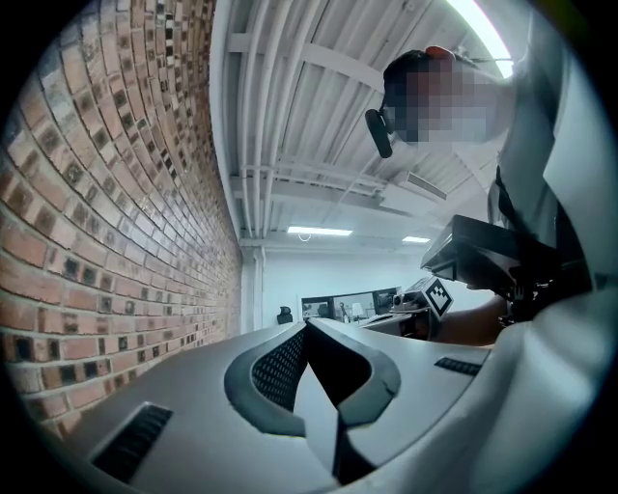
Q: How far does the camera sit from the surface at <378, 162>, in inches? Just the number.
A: 65.7
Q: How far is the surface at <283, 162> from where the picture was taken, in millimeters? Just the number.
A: 1551
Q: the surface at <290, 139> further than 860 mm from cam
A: Yep
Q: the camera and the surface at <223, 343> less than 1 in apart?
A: Nope
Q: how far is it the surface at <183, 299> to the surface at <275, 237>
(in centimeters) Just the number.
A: 243.8
